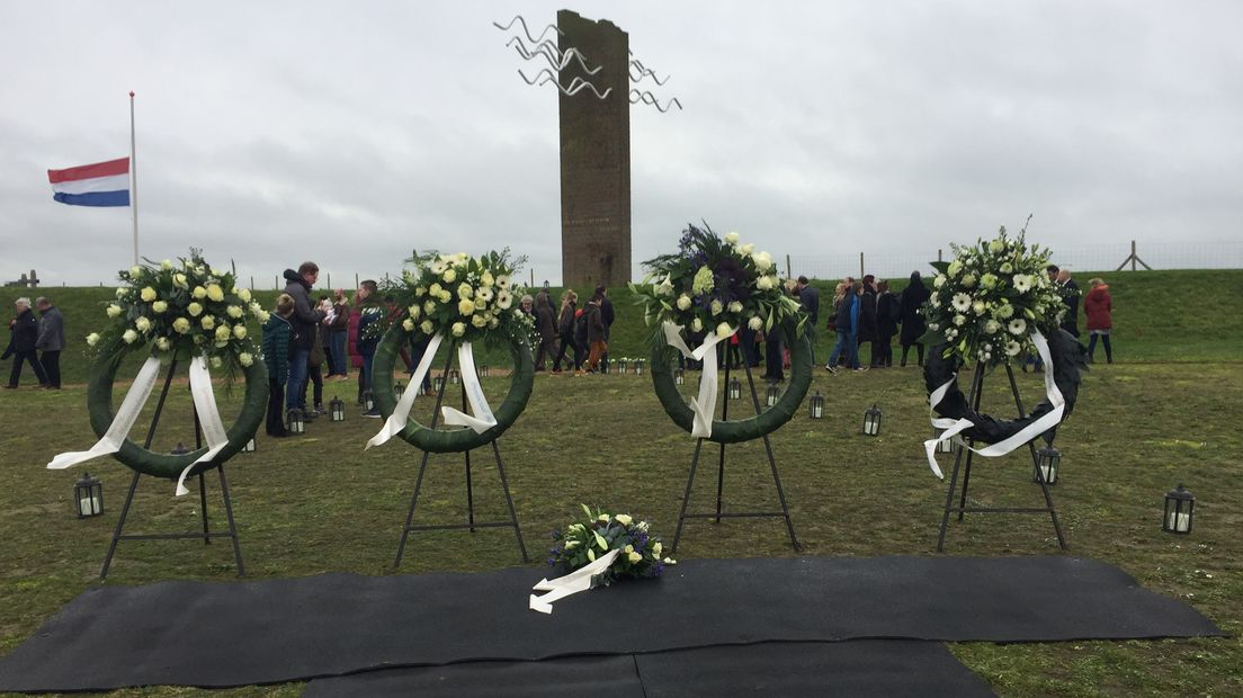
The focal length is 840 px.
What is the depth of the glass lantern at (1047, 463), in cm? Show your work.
Edge pixels: (1047, 445), (1052, 485)
True size ≈ 36.9 cm
Size in the image = √((1052 − 1047)² + (485 − 445)²) = 40 px
Depth = focal length × true size ÷ size in the image = 840 × 36.9 ÷ 40 = 774.9 cm
